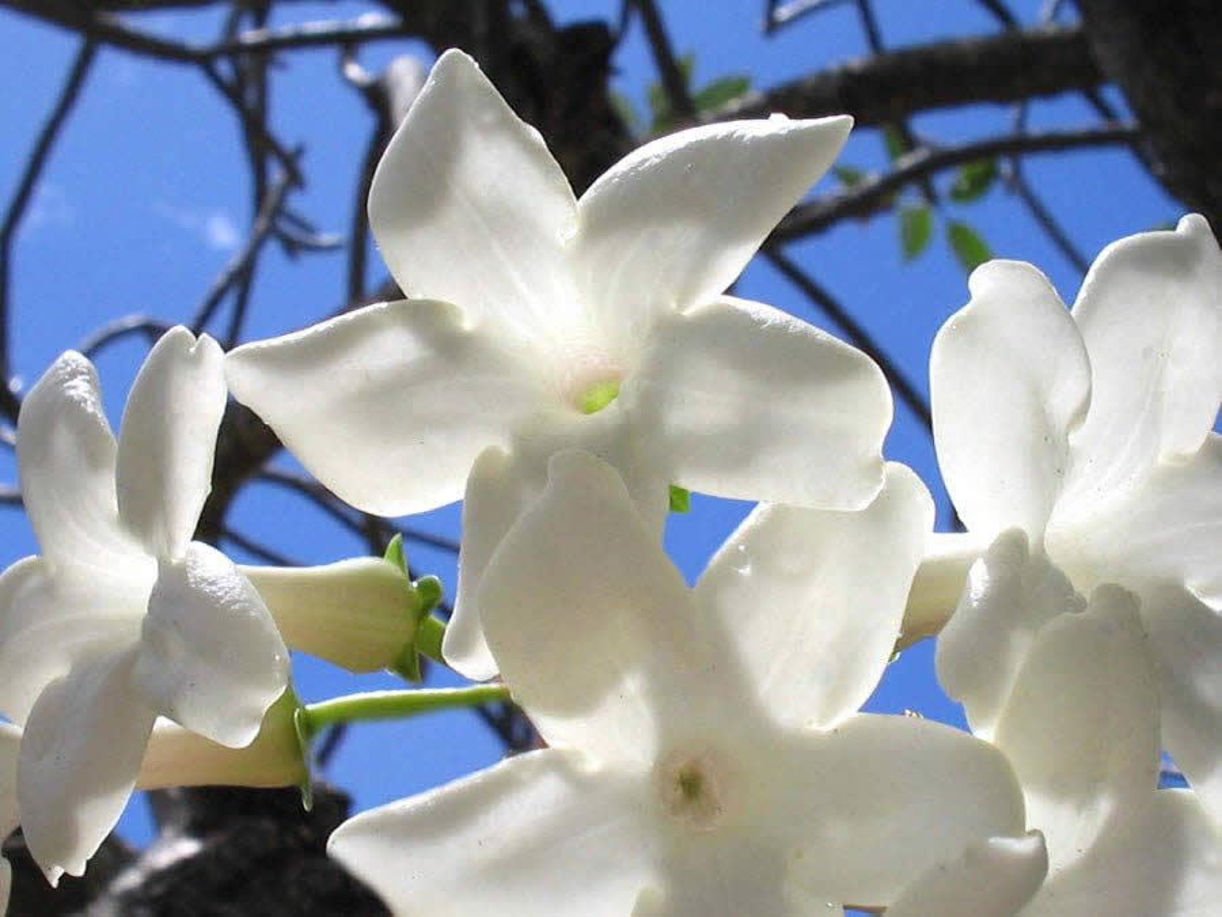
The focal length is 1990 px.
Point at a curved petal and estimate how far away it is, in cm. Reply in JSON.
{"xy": [389, 400], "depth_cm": 13.8}
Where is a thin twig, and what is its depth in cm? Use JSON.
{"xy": [933, 163], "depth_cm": 30.9}
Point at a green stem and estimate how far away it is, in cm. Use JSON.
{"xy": [395, 704], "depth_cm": 15.6}
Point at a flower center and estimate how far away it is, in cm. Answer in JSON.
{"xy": [695, 787], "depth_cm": 13.7}
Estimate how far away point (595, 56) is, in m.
0.30
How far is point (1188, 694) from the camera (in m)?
0.14
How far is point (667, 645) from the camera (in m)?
0.13
